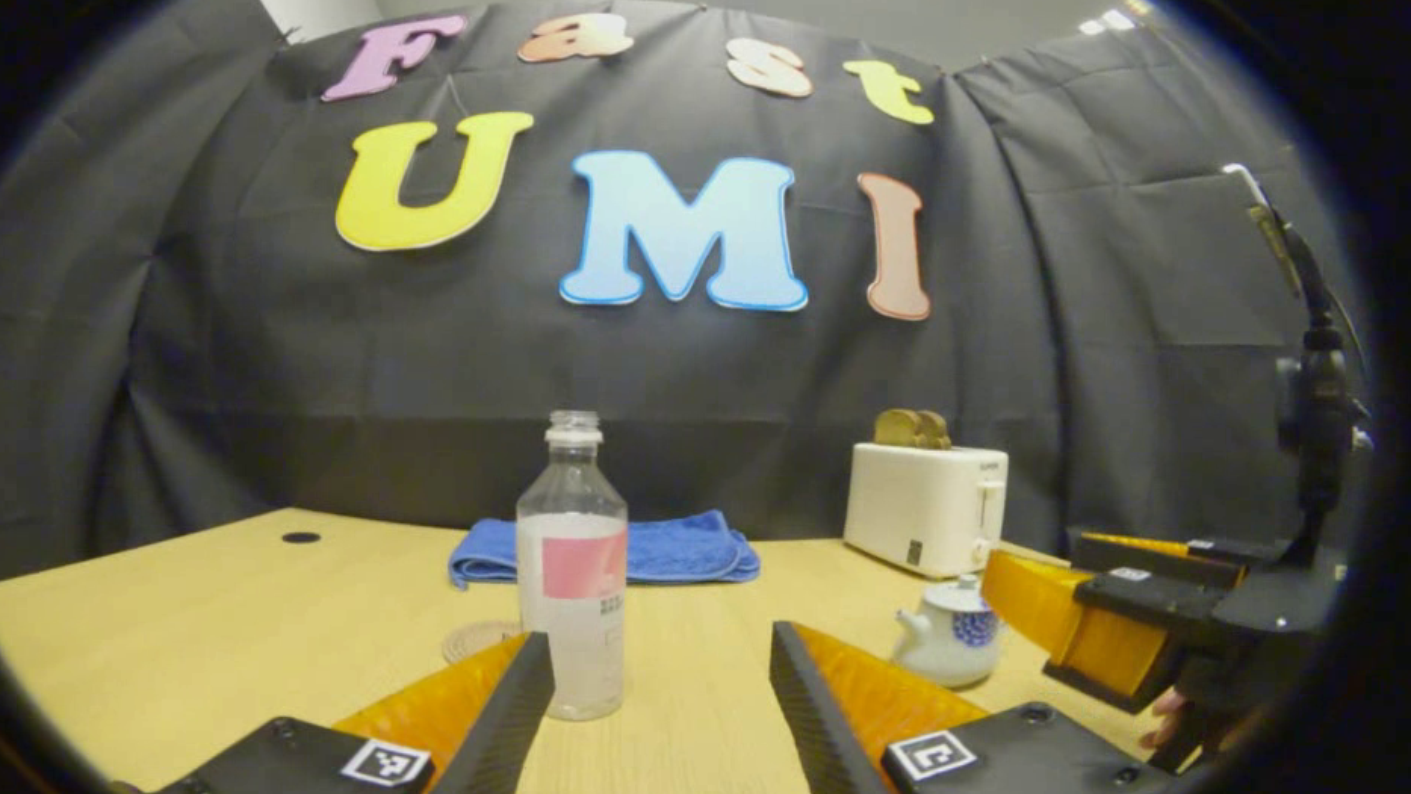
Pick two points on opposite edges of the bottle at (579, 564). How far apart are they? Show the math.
True size ≈ 5.9 cm
Opposite edges: (517, 564), (625, 564)
Apparent size = 625 - 517 = 108 px
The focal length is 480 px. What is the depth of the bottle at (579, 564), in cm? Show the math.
Depth = focal length · true size / apparent size = 480 · 5.9 / 108 = 26.2 cm
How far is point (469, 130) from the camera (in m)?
0.667
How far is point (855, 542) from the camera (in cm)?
64.9
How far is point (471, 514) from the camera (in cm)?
68.3
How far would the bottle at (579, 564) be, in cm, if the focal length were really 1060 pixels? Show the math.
Depth = focal length · true size / apparent size = 1060 · 5.9 / 108 = 57.9 cm
